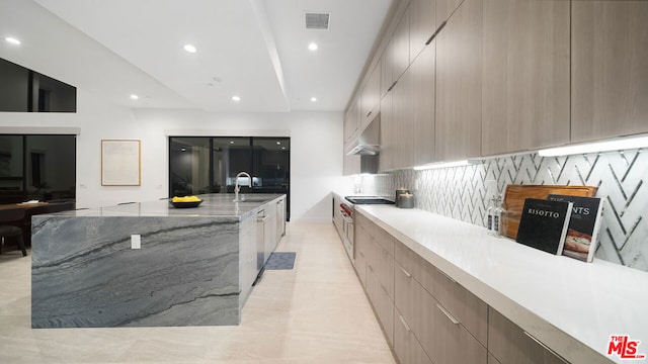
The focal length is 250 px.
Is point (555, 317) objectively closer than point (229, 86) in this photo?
Yes

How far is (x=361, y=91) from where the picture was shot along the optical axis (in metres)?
4.48

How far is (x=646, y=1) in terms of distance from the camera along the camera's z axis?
25.3 inches

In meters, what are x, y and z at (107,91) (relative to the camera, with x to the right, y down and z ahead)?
(-4.63, -1.94, 5.36)

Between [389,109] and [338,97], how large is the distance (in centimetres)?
321

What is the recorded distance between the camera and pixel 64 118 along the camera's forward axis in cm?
609

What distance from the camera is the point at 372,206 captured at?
2934 millimetres

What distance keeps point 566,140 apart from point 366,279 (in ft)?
6.96

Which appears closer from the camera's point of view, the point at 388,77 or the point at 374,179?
the point at 388,77

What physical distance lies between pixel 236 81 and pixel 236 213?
9.81 ft

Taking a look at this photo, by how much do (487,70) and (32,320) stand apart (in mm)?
3673

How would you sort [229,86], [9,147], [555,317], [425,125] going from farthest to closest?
[9,147], [229,86], [425,125], [555,317]

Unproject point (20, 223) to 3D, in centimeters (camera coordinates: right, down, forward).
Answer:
(-537, 74, 443)

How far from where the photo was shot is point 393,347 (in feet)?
5.66

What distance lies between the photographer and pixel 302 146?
22.0ft

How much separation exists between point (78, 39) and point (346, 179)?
548cm

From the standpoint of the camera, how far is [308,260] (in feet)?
12.4

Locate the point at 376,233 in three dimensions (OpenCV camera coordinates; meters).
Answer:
(0.45, 0.44, 2.18)

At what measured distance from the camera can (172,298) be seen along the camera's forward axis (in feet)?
6.88

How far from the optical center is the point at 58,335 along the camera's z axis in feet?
6.48

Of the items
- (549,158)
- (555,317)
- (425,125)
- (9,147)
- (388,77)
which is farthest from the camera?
(9,147)

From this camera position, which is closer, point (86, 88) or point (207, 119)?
point (86, 88)

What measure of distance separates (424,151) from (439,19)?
870 mm
